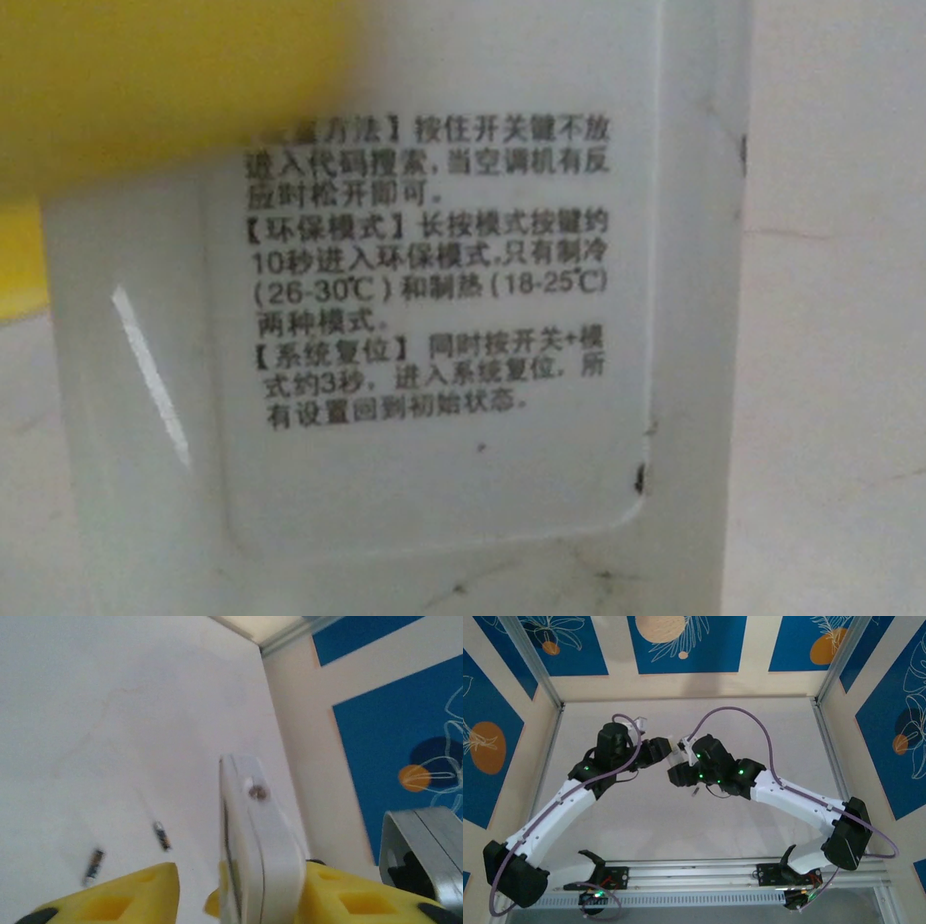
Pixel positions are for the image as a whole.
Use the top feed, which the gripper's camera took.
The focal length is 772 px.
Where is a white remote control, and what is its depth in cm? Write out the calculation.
Position in the image: (425, 530)
Endpoints: (65, 412), (731, 412)
Span in pixels = 731 - 65 = 666 px
True span: about 5.1 cm
Depth = focal length * true span / span in pixels = 772 * 5.1 / 666 = 5.9 cm
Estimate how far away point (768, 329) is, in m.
0.324
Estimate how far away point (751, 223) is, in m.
0.345
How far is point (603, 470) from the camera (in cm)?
6.0
